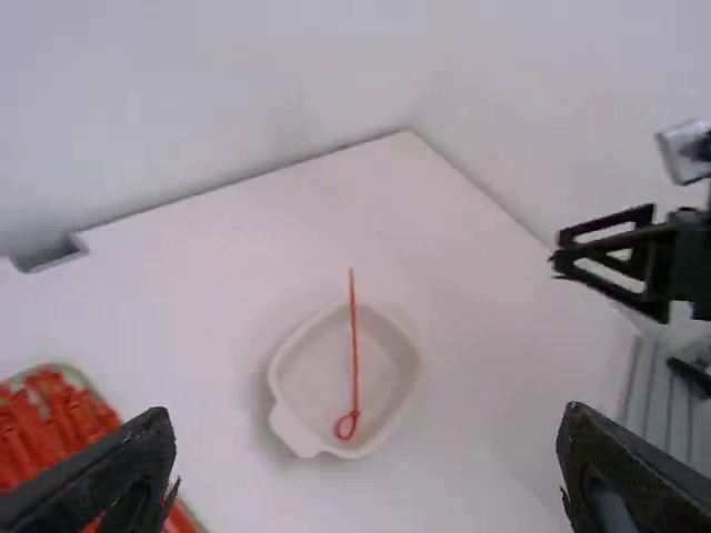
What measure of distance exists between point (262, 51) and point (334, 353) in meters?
0.381

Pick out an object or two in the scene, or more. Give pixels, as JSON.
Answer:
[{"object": "tie", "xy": [354, 356]}, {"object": "dish", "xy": [283, 383]}]

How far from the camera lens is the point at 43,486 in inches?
2.42

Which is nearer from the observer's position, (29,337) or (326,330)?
(29,337)

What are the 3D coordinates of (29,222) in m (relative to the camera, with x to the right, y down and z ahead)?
(-0.354, -0.051, 0.452)

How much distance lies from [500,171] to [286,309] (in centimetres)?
64.4

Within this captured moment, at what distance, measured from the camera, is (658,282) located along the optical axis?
0.941 feet

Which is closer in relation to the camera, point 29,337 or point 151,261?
point 29,337

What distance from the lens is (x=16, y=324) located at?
39.8 centimetres

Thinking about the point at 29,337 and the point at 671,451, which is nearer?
the point at 29,337

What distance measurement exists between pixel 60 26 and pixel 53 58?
2.8 cm

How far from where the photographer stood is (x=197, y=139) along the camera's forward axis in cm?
55.1

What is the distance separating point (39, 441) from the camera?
1.115 feet

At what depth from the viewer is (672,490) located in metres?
0.061

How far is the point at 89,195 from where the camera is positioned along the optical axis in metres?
0.486

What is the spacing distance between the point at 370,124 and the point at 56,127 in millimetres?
598

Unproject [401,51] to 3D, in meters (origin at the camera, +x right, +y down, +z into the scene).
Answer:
(0.066, -0.394, 0.776)

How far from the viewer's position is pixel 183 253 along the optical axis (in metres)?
0.530
